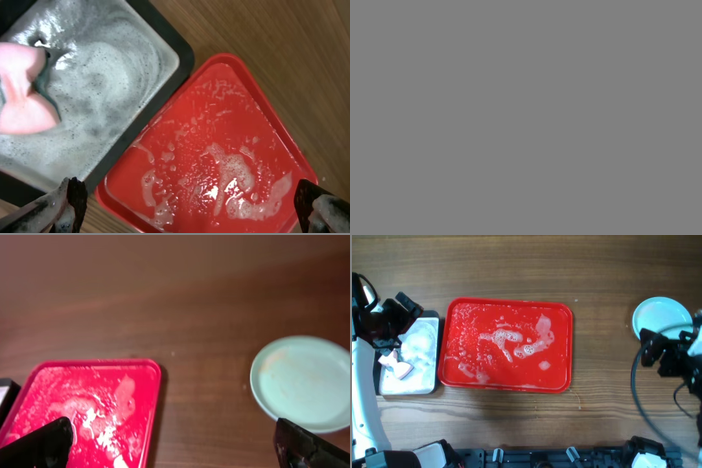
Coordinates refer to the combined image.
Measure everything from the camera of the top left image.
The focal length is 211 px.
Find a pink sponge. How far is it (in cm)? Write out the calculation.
Position in the image: (21, 90)
Opposite edges: (11, 43), (28, 133)
Size in pixels = √((28 − 11)² + (133 − 43)²) = 92 px
Real size ≈ 10.1 cm
Depth = focal length × real size ÷ size in pixels = 211 × 10.1 ÷ 92 = 23.2 cm
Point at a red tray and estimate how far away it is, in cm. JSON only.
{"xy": [293, 161], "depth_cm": 44.2}
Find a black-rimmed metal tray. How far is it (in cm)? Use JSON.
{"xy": [176, 58], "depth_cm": 30.1}
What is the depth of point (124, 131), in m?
0.281
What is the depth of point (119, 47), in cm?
27.4
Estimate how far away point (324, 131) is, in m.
0.470
